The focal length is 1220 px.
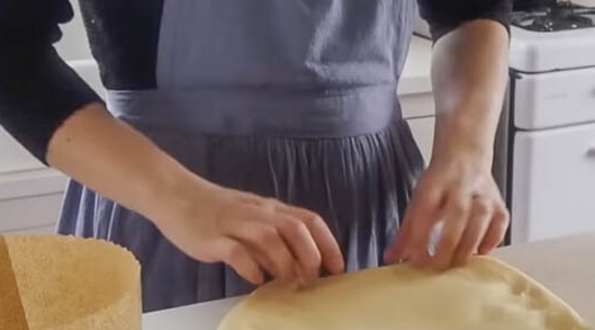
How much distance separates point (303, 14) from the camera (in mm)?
932

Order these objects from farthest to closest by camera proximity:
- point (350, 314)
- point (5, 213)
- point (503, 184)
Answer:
point (503, 184) > point (5, 213) > point (350, 314)

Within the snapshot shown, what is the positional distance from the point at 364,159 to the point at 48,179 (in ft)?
2.07

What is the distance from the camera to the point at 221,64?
3.04 feet

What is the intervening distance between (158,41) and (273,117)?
11cm

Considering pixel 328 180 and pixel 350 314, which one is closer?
pixel 350 314

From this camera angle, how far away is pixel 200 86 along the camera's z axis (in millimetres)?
935

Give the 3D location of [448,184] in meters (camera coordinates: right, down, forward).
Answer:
(0.11, 0.01, 0.87)

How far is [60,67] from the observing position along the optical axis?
34.6 inches

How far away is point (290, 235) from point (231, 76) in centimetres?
22

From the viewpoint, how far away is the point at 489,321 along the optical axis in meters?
0.73

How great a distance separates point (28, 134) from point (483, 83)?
0.37 m

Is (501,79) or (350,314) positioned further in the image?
(501,79)

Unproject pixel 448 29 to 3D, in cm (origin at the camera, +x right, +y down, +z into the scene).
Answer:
(13, -12, 109)

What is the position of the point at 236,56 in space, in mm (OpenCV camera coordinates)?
(-46, -82, 926)

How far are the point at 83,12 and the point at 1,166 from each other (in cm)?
62

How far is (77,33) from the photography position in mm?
1961

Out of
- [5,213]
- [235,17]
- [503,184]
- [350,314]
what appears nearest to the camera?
[350,314]

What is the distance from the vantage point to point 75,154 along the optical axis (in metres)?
0.84

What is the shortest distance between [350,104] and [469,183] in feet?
0.45

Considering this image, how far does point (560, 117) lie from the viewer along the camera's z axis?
1.79m

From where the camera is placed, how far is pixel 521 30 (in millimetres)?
1839

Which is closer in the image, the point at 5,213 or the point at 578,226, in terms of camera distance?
the point at 5,213
